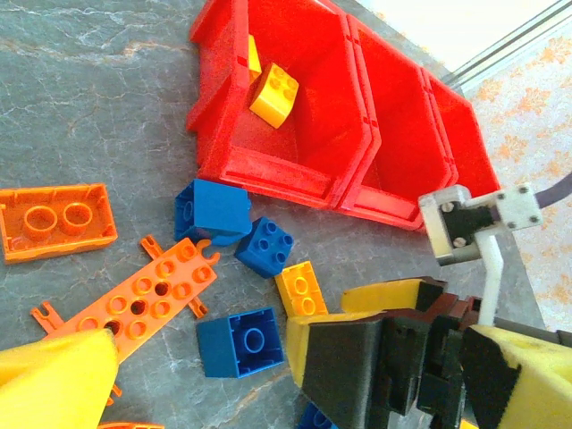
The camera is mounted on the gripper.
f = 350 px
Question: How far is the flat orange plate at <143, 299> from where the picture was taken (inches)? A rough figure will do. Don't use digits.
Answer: Seven inches.

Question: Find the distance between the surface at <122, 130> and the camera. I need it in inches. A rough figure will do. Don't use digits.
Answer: Nine inches.

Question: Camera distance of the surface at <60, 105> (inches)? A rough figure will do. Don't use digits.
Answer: Eight inches.

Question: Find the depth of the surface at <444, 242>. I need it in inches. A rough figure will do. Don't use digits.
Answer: Seven inches.

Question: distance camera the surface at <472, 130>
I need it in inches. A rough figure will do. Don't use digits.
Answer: Seventeen inches.

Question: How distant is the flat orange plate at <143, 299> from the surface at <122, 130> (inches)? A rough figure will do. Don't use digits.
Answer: Five inches.

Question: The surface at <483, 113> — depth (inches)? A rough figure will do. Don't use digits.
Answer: Twenty-nine inches.

